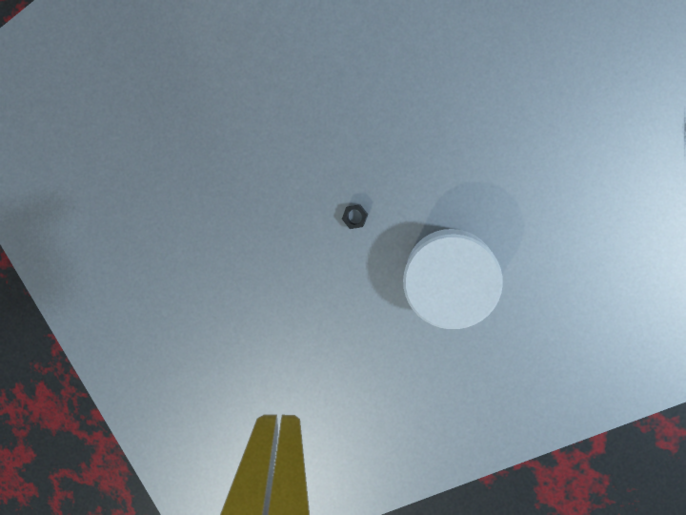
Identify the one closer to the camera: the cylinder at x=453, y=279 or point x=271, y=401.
the cylinder at x=453, y=279
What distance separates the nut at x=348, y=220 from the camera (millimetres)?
279 mm
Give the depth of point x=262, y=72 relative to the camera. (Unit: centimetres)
27.8 cm
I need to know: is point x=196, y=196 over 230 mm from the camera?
yes
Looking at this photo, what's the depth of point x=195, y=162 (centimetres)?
29.4 cm
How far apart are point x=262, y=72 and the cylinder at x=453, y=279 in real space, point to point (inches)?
6.3 in
